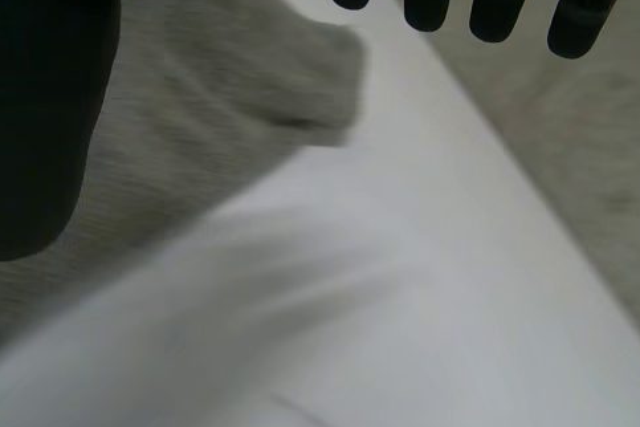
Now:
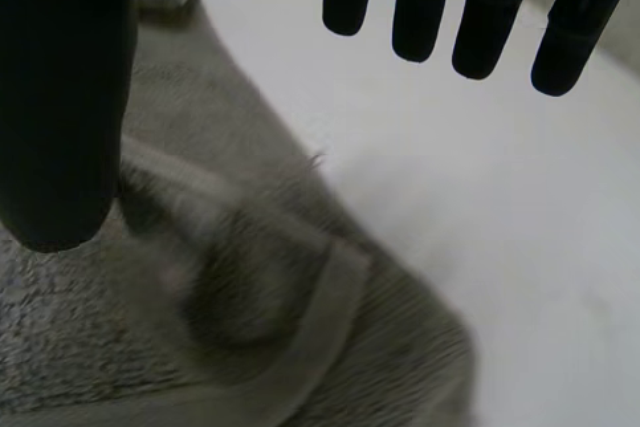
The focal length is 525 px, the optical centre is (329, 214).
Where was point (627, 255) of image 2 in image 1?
out of view
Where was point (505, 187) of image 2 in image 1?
out of view
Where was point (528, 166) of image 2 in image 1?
[545, 420]
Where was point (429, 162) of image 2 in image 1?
[458, 391]
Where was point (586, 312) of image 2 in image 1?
out of view
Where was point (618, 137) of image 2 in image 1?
[626, 405]
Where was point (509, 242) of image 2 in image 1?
out of view
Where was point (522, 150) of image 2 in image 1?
[542, 399]
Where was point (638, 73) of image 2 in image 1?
out of view
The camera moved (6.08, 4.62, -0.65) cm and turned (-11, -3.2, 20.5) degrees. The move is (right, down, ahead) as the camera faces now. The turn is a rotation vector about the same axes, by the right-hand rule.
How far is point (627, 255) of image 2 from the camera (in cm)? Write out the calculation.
In image 1: out of view, so can't triangulate
Depth by eye ≈ 36.7 cm
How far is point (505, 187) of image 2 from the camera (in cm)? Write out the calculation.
In image 1: out of view, so can't triangulate
Depth by eye ≈ 37.2 cm
